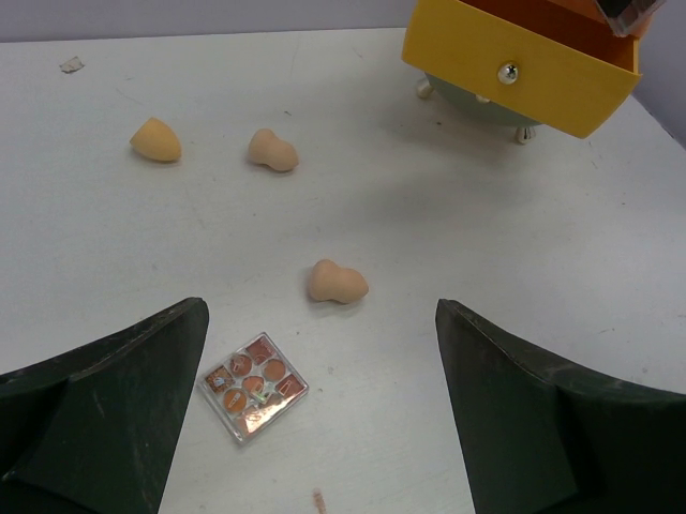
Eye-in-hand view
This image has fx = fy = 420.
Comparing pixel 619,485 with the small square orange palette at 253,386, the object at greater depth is the small square orange palette at 253,386.
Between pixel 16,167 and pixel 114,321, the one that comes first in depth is pixel 114,321.
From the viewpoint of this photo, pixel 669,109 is 706 millimetres away.
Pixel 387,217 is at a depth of 474 millimetres.
